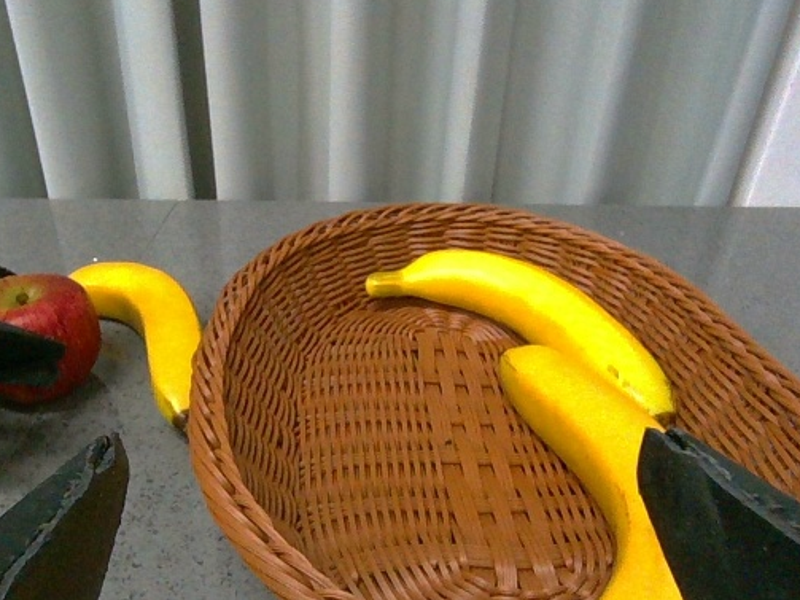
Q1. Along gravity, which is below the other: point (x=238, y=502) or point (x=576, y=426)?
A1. point (x=576, y=426)

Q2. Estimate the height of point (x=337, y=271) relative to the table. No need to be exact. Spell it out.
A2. four centimetres

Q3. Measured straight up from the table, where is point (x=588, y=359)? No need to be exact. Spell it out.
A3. four centimetres

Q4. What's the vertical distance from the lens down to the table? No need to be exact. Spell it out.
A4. twenty-three centimetres

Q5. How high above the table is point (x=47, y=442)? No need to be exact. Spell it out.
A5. zero centimetres

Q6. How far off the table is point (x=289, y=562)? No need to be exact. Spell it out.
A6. seven centimetres

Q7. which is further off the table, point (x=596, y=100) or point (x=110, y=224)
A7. point (x=596, y=100)

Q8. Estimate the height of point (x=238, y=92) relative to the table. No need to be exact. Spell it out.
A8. ten centimetres

